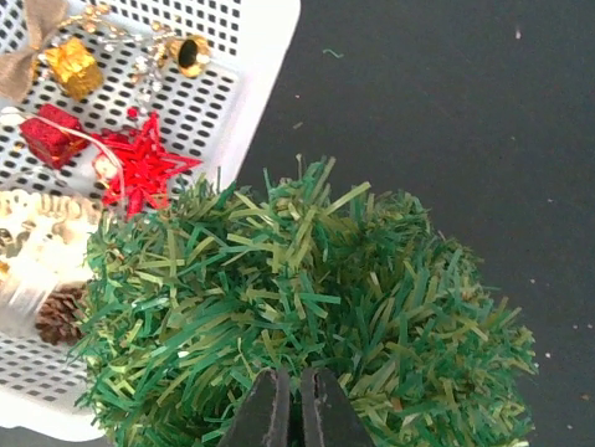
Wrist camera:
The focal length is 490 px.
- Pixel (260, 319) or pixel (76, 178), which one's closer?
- Looks like pixel (260, 319).
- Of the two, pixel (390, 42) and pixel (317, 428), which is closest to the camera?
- Pretty sure it's pixel (317, 428).
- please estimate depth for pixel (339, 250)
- Close to 14.8 centimetres.
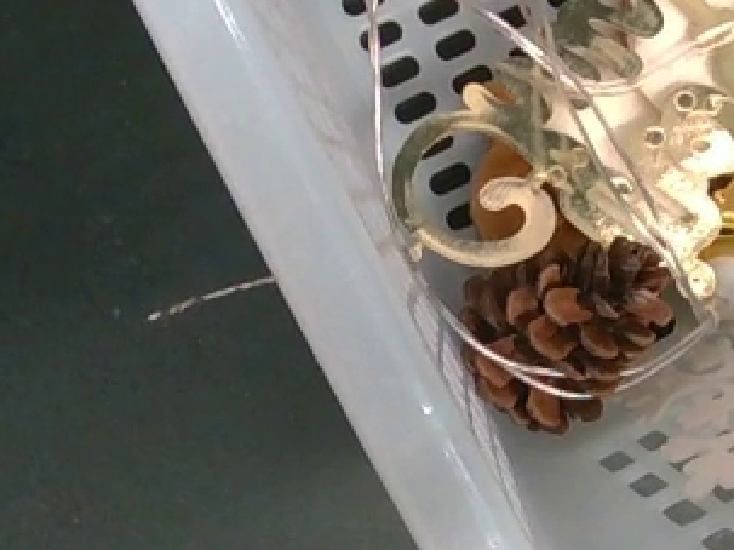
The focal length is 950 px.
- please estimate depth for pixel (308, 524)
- Close to 22.8 centimetres.
